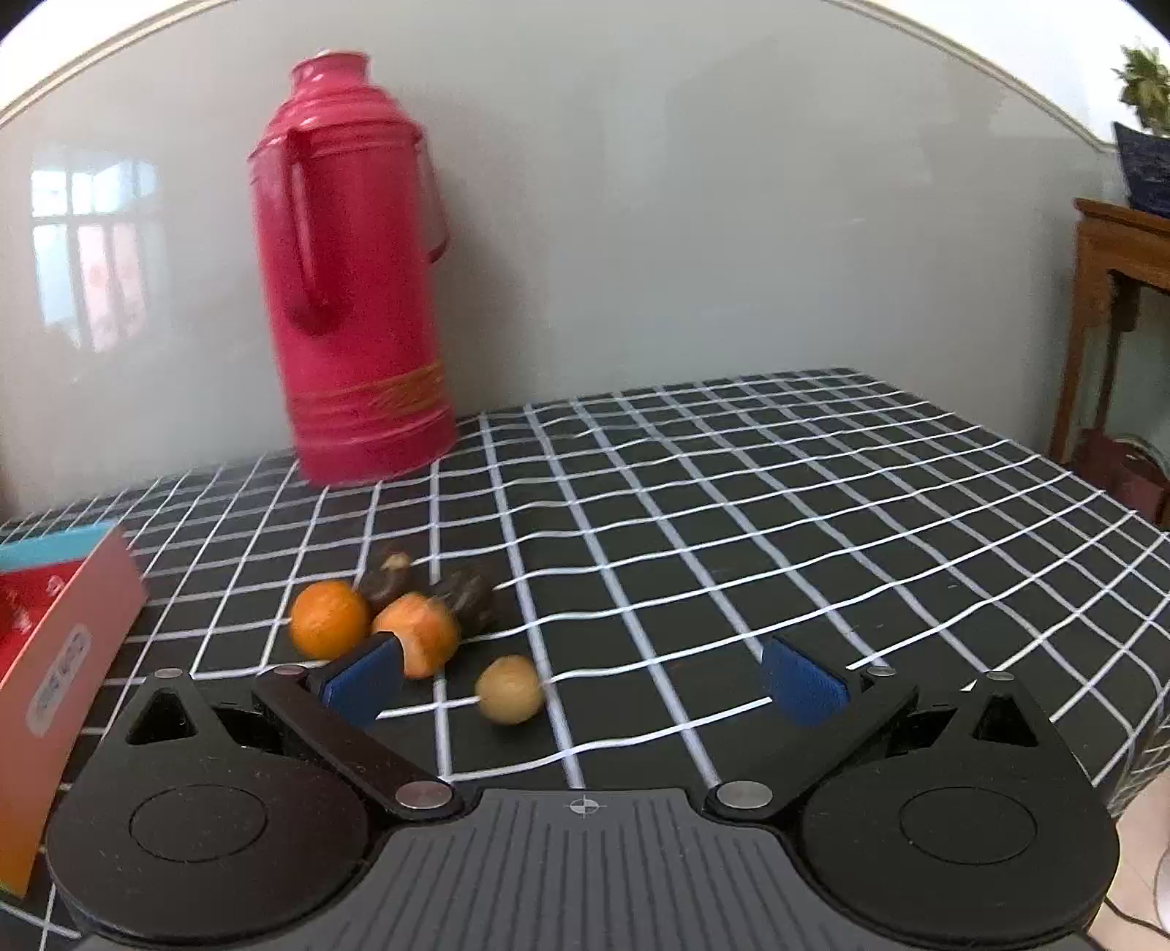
Prompt: The small tan fruit at 510,688 — how wide is it in reality (m)? Reply in plain English.
Response: Just about 0.024 m.

Prompt: Of the two, the tall red thermos at 352,293 and the small tan fruit at 510,688, which is closest to the camera? Reply in plain English.
Response: Should be the small tan fruit.

